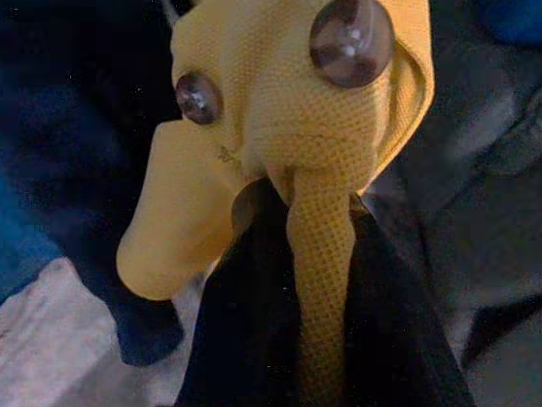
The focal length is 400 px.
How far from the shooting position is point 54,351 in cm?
65.4

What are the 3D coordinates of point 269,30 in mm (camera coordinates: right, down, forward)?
(0, -29, 65)

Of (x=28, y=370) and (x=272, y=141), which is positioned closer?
(x=272, y=141)

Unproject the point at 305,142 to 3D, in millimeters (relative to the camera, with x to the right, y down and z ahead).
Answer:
(5, -9, 60)

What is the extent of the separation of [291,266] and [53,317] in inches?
29.50

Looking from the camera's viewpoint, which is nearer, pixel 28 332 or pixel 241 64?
pixel 241 64

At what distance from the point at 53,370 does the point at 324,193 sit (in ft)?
2.413

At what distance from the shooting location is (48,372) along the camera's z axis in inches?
25.18

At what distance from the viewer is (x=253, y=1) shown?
0.218ft

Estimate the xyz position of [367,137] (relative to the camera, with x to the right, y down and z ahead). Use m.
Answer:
(0.015, -0.010, 0.060)

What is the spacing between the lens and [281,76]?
0.206 feet

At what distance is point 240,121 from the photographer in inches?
3.03

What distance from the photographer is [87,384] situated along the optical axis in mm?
639

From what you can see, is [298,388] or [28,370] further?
[28,370]

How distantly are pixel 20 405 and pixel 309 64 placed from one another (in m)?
0.755

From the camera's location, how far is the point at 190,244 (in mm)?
136

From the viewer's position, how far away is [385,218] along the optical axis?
857 mm

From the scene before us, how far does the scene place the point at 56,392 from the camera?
2.059 ft

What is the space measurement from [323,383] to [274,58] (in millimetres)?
51

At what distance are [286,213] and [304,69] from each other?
0.91 inches

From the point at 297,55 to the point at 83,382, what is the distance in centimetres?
72.3
